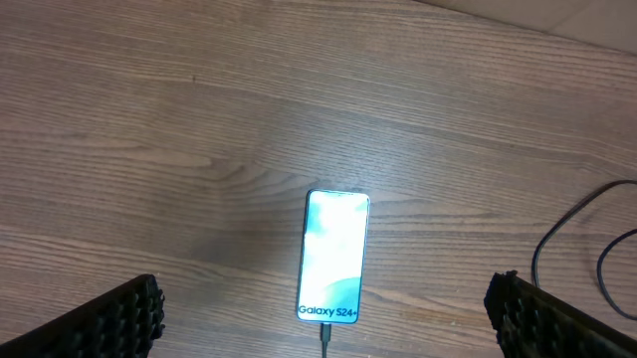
<question>What is the separation between the fingertips and the phone located at 336,213?
[1] 11.7 in [2] 17.2 in</question>
<answer>1</answer>
